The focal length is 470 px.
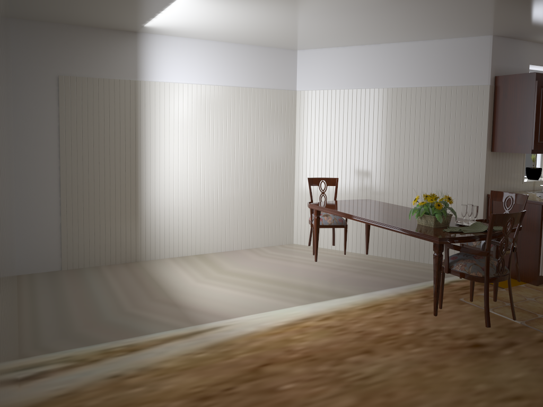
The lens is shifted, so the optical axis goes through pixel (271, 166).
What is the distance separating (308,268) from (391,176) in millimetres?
1439

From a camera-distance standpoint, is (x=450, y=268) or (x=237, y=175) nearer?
(x=450, y=268)

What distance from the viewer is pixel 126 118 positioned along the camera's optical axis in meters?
4.92

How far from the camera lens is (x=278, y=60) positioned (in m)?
5.74

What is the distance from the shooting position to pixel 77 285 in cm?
430

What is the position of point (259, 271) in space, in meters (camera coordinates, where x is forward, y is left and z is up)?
(4.81, 0.13, -1.08)

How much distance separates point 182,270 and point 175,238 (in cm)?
56

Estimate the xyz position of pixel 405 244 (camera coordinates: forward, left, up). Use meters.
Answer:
(5.32, -1.52, -0.89)

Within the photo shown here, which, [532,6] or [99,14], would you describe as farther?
[99,14]

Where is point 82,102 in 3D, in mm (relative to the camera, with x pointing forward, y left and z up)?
(4708, 1899, 643)

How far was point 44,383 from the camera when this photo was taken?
264 centimetres

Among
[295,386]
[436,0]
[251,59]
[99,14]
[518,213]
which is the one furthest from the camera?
[251,59]

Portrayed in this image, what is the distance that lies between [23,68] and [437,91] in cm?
419

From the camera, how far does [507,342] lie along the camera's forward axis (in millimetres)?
3264

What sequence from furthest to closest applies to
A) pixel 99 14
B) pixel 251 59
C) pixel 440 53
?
pixel 251 59
pixel 440 53
pixel 99 14

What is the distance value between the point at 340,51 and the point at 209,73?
158cm

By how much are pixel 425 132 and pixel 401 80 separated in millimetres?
639

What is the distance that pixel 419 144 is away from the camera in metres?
5.18

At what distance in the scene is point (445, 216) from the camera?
133 inches

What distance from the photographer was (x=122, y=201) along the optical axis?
497 cm

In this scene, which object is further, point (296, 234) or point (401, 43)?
point (296, 234)

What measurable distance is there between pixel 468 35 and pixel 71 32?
3.99 meters

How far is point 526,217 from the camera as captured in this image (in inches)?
179
